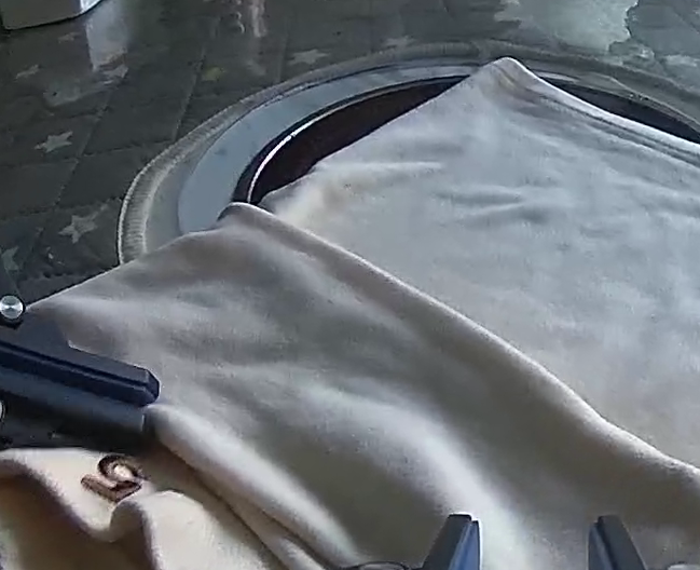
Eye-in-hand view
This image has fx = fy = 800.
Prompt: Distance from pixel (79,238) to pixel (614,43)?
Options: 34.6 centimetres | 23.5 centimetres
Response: 34.6 centimetres

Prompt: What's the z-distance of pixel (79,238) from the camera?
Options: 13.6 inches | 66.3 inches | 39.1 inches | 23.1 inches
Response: 13.6 inches

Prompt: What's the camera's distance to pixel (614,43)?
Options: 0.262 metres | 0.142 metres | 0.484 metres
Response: 0.484 metres

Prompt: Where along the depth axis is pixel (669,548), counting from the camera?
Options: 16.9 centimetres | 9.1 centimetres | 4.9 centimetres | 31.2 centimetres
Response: 16.9 centimetres

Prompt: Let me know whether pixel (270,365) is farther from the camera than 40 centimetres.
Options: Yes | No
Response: No

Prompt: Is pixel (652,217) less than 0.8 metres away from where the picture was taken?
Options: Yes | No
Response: Yes

